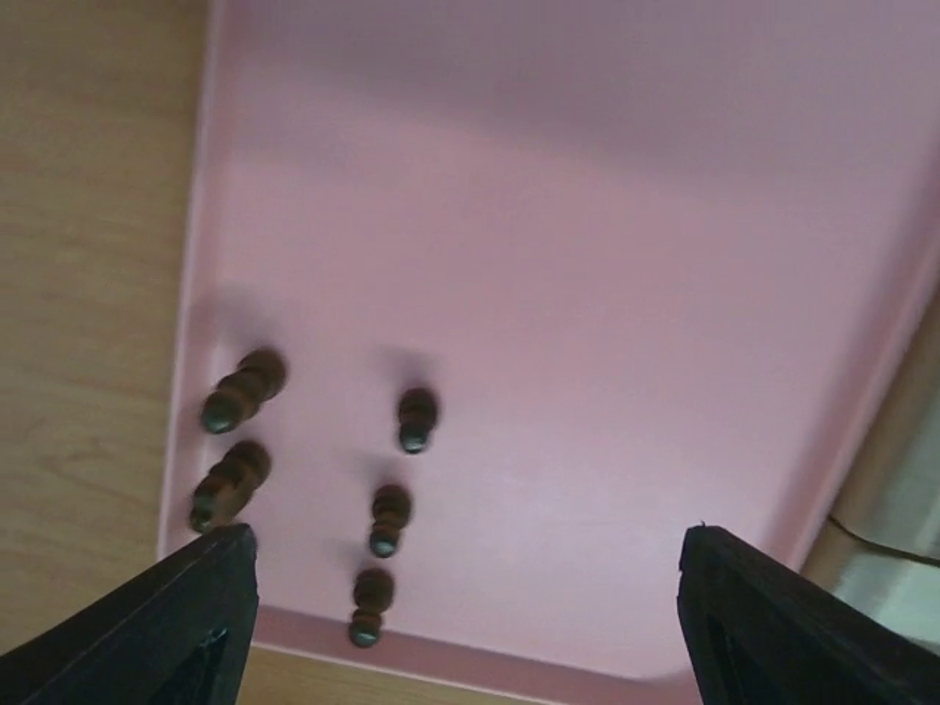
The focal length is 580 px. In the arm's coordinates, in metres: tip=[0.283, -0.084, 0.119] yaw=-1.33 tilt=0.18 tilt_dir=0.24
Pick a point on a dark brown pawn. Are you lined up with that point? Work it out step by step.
Dark brown pawn: pixel (259, 378)
Where the gripper would land: (468, 382)
Offset right in the picture ≈ -0.066 m
Offset up in the picture ≈ 0.006 m
Picture right, in the arm's axes = (cos(yaw), sin(yaw)) = (cos(-1.33), sin(-1.33)) = (0.238, -0.971)
Picture up, in the arm's axes = (-sin(yaw), cos(yaw)) = (0.971, 0.238)
Move = offset right * picture right + offset up * picture up = -0.066 * (0.238, -0.971) + 0.006 * (0.971, 0.238) = (-0.010, 0.066) m
Goal = tip + move = (0.283, -0.084) + (-0.010, 0.066) = (0.273, -0.018) m
Length of the move = sqrt((-0.010)^2 + 0.066^2) = 0.067 m
Lined up (within 0.02 m)? 0.067 >= 0.02, so no
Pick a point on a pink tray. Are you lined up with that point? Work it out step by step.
Pink tray: pixel (638, 223)
Where the gripper would land: (468, 382)
Offset right in the picture ≈ 0.053 m
Offset up in the picture ≈ 0.053 m
Picture right, in the arm's axes = (cos(yaw), sin(yaw)) = (cos(-1.33), sin(-1.33)) = (0.238, -0.971)
Picture up, in the arm's axes = (-sin(yaw), cos(yaw)) = (0.971, 0.238)
Move = offset right * picture right + offset up * picture up = 0.053 * (0.238, -0.971) + 0.053 * (0.971, 0.238) = (0.064, -0.039) m
Goal = tip + move = (0.283, -0.084) + (0.064, -0.039) = (0.347, -0.123) m
Length of the move = sqrt(0.064^2 + (-0.039)^2) = 0.075 m
Lined up (within 0.02 m)? 0.075 >= 0.02, so no
